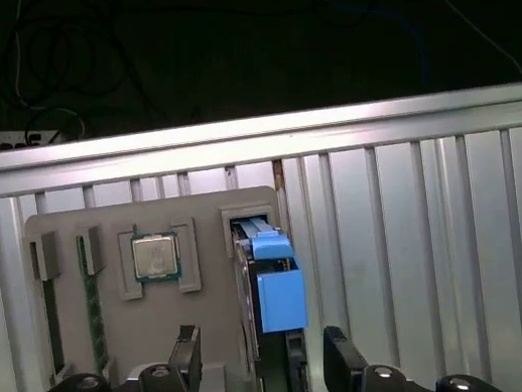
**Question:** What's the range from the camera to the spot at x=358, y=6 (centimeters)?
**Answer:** 116.3 centimeters

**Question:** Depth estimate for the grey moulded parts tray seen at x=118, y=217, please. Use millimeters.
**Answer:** 317 millimeters

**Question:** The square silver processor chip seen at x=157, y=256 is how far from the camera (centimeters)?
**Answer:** 31.0 centimeters

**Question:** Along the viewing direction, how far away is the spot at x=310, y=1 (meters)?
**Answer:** 1.148 meters

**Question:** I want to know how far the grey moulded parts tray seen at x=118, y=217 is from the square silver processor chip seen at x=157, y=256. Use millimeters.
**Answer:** 46 millimeters

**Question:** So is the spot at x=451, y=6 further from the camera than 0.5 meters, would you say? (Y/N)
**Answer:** Y

